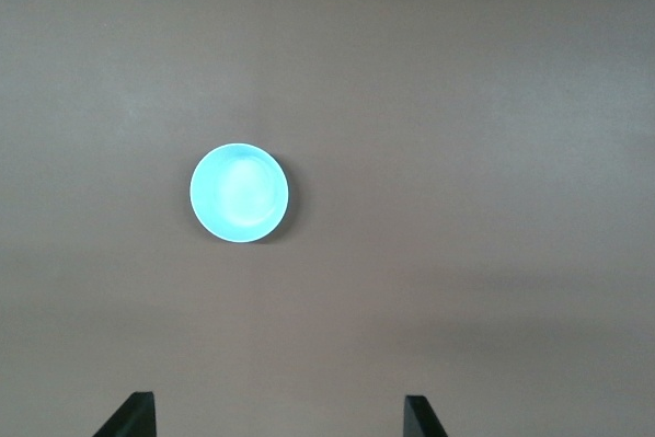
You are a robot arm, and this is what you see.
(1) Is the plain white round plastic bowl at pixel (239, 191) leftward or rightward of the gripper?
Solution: left
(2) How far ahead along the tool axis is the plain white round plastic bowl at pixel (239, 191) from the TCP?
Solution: 40.4 centimeters
